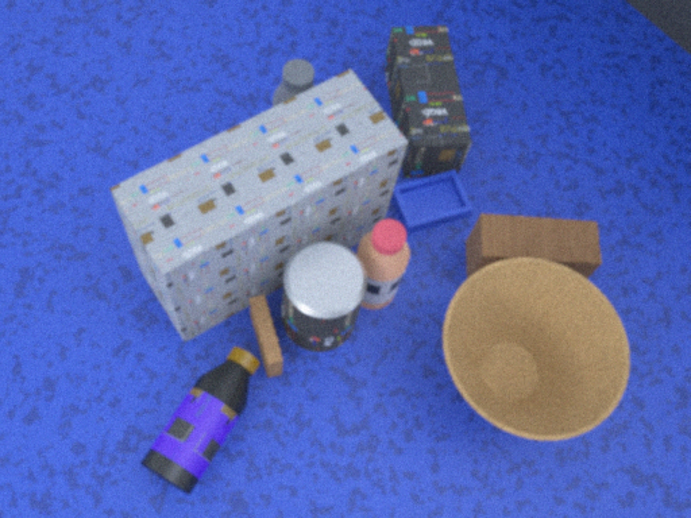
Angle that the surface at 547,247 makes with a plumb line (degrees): 90 degrees
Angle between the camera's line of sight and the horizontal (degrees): 66 degrees
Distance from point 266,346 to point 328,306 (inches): 3.2 inches
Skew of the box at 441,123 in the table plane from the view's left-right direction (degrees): 83 degrees
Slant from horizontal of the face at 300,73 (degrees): 0 degrees
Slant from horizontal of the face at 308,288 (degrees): 0 degrees
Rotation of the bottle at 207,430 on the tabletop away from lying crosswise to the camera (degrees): 60 degrees
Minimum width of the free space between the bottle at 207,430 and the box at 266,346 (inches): 0.2 inches
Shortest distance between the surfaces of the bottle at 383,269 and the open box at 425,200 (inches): 1.9 inches
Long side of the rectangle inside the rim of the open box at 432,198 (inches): 2.5 inches
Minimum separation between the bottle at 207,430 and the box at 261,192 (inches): 1.5 inches
